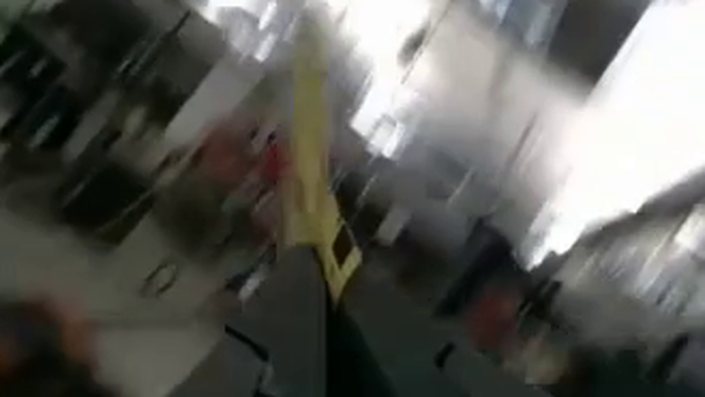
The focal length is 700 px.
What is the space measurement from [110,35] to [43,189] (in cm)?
118.1

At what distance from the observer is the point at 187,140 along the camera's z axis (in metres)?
4.797

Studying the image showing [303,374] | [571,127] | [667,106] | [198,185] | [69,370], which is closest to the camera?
[303,374]

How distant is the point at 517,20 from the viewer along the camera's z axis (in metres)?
3.956

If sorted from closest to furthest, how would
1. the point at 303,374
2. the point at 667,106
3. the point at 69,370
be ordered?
the point at 303,374
the point at 69,370
the point at 667,106

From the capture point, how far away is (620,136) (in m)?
3.951

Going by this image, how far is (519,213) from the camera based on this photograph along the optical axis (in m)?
4.516

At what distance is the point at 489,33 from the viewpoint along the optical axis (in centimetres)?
417.2

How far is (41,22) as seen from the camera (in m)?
4.526

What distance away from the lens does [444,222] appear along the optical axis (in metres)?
4.609

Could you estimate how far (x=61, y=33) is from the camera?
179.85 inches

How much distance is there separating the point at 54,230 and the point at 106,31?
142.9 centimetres

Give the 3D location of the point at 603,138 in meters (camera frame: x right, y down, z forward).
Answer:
(1.371, -0.341, 4.038)

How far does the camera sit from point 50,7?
178.54 inches

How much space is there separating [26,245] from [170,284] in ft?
4.081

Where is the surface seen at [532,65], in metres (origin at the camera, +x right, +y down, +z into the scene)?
(1.028, -0.779, 4.161)

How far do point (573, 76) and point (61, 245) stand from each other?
3.186m

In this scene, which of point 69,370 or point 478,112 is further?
point 478,112

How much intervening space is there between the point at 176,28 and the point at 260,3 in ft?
2.014

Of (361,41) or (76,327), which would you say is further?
(361,41)

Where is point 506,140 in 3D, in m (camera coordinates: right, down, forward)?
(0.927, -0.362, 4.405)

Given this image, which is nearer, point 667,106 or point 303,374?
point 303,374

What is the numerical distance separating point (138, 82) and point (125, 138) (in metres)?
0.403
